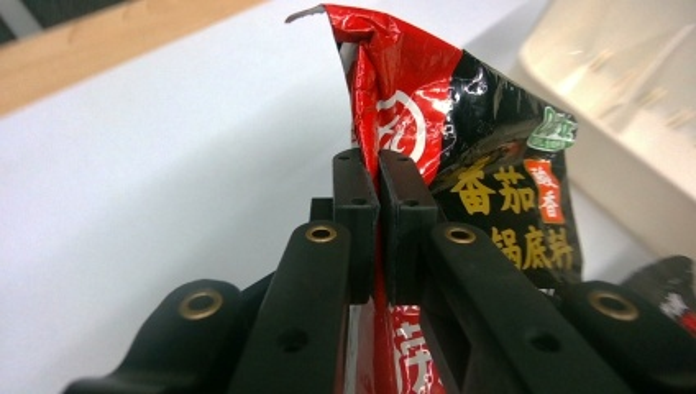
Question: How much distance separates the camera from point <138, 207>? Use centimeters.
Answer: 19.1

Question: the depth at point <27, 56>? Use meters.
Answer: 0.243

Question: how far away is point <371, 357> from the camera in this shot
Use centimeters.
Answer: 10.0

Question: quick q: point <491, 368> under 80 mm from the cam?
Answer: yes

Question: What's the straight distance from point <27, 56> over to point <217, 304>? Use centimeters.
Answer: 29.2

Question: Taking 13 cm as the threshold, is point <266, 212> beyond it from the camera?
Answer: yes

